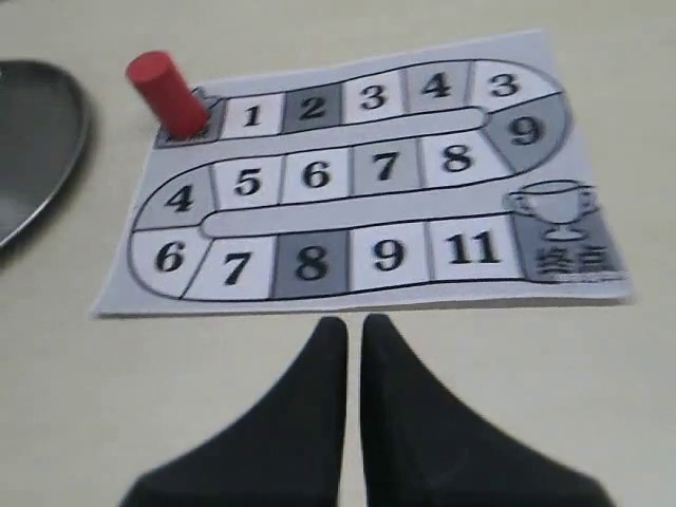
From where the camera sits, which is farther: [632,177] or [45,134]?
[45,134]

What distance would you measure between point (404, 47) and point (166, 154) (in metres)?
0.20

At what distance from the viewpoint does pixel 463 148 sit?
0.33 m

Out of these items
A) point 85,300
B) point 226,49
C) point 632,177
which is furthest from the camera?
point 226,49

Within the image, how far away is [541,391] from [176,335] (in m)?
0.19

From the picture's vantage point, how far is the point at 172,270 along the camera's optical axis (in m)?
0.32

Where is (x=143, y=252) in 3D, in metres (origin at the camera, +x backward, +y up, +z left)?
(-0.336, -0.013, 0.124)

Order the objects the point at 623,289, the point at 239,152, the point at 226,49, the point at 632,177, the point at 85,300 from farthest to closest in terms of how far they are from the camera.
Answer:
the point at 226,49
the point at 239,152
the point at 85,300
the point at 632,177
the point at 623,289

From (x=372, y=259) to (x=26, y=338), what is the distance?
8.35 inches

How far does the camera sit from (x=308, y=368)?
0.09 m

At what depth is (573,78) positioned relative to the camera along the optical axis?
34.9 centimetres

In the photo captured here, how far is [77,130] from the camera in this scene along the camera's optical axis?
1.344ft

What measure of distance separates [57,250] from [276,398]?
32.5cm

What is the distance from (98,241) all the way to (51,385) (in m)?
0.10

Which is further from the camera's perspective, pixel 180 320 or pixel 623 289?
pixel 180 320

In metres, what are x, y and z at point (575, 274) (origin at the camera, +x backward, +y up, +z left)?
(-0.267, -0.021, -0.122)

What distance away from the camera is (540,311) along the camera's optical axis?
0.26m

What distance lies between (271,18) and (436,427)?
458 millimetres

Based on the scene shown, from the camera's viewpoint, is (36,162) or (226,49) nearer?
(36,162)

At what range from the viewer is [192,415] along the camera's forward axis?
0.875 ft

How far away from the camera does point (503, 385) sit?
244mm

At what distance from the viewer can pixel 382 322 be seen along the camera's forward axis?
112 mm

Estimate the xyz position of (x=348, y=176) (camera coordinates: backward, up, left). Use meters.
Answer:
(-0.338, 0.036, -0.008)
